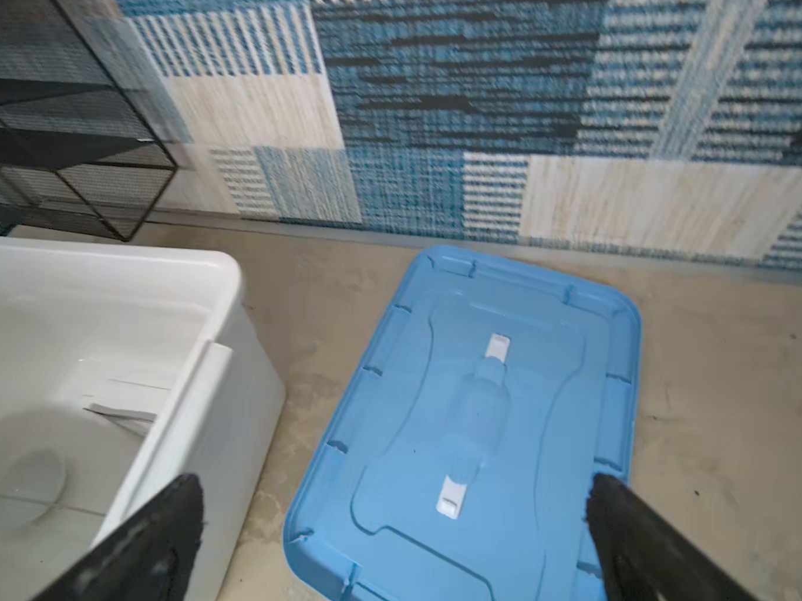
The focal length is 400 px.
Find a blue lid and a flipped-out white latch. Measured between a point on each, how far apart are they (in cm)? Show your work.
Blue lid: pixel (438, 534), depth: about 31.8 cm
Flipped-out white latch: pixel (450, 500), depth: about 33.0 cm
Offset across the image: about 2.2 cm
Depth offset = 33.0 - 31.8 = 1.2 cm
Total distance = sqrt(offset across the image^2 + depth offset^2) = sqrt(2.2^2 + 1.2^2) = 2.5 cm
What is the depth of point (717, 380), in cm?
36.1
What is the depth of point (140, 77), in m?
0.47
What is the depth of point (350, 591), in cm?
30.4
